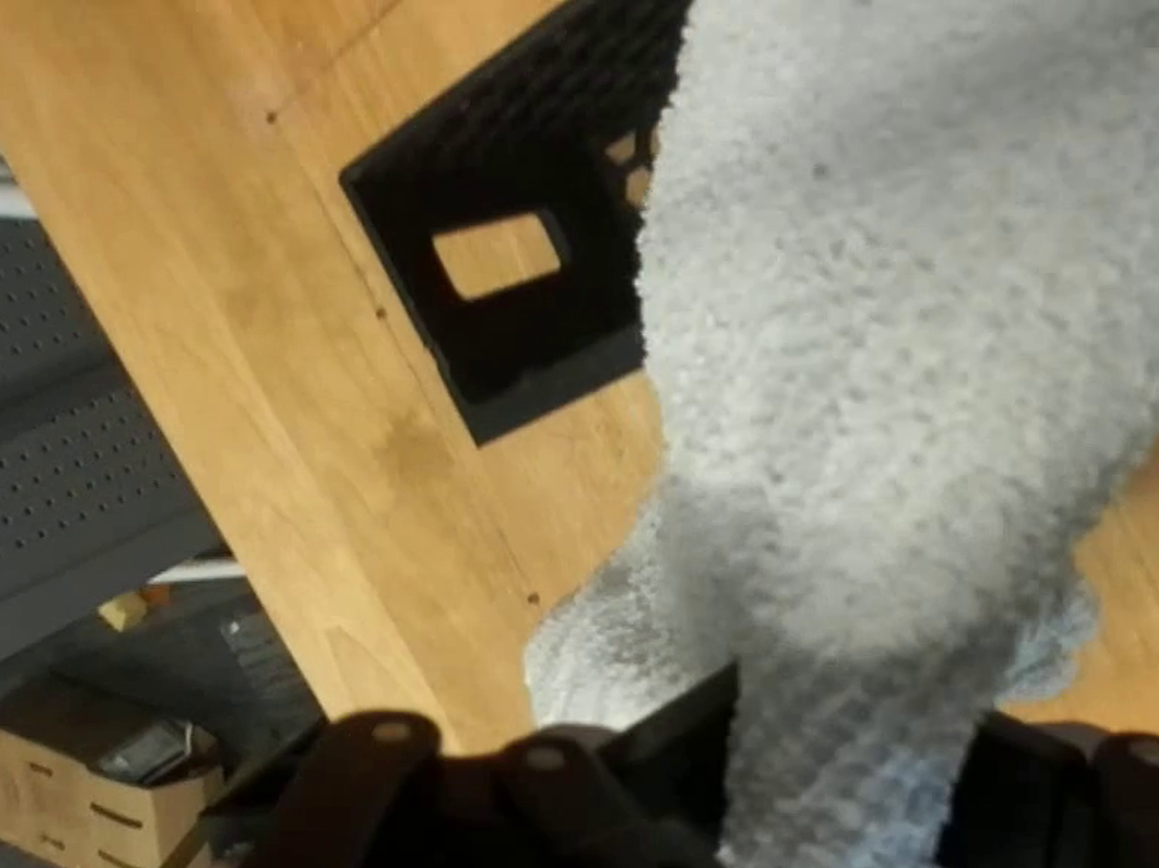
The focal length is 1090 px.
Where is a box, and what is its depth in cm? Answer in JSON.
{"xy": [103, 825], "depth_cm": 191.8}
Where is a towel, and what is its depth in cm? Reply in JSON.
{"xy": [993, 198], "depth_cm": 12.7}
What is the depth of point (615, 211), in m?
0.379
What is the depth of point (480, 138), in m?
0.298
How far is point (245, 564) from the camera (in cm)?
53.8
